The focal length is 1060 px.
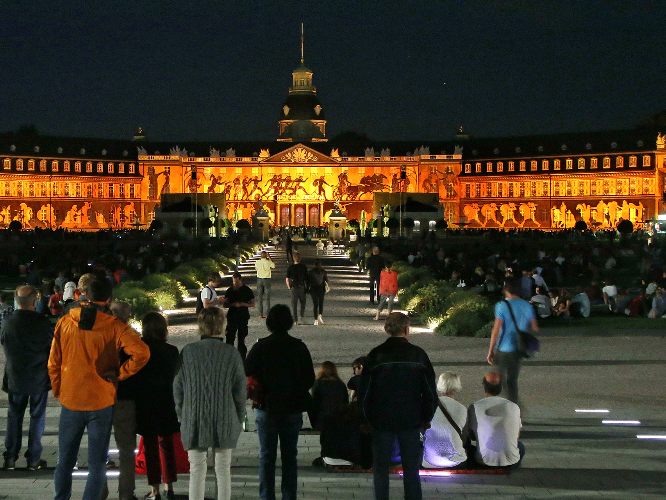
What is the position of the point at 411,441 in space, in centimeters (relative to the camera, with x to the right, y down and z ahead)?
(54, 131, 730)

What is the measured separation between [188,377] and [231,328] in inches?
306

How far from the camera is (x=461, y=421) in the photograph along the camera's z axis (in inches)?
349

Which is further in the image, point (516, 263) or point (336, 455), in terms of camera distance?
point (516, 263)

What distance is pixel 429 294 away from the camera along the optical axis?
76.2 feet

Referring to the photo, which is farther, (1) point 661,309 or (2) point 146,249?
(2) point 146,249

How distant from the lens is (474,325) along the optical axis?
19.1 metres

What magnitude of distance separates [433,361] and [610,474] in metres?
6.62

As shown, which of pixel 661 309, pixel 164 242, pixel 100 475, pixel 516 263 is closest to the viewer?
pixel 100 475

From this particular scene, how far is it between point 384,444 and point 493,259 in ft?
93.5

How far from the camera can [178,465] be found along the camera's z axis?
8.27 meters

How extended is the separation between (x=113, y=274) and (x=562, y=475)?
766 inches

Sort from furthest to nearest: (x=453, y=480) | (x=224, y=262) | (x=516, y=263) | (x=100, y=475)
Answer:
(x=224, y=262), (x=516, y=263), (x=453, y=480), (x=100, y=475)

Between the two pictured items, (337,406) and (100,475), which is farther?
(337,406)

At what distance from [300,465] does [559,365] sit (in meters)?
7.22

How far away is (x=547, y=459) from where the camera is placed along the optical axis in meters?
9.27

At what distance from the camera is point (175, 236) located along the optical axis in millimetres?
74130

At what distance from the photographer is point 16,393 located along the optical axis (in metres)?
8.79

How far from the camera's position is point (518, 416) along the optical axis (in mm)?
8650

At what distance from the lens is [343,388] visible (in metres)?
8.95

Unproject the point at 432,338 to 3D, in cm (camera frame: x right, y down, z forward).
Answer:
(176, 156, 1877)

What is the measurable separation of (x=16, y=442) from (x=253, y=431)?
2805mm

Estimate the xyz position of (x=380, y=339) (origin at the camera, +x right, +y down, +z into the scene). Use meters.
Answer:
(0.82, 1.56, 18.53)
